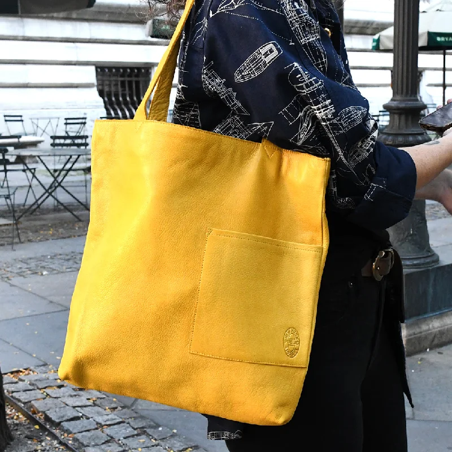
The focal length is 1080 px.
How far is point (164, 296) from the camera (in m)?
1.718
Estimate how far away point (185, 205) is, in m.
1.717
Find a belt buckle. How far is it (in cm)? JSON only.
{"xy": [378, 261], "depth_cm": 184.3}
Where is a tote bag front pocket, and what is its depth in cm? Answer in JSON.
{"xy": [250, 297], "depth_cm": 171.3}
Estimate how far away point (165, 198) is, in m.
1.717
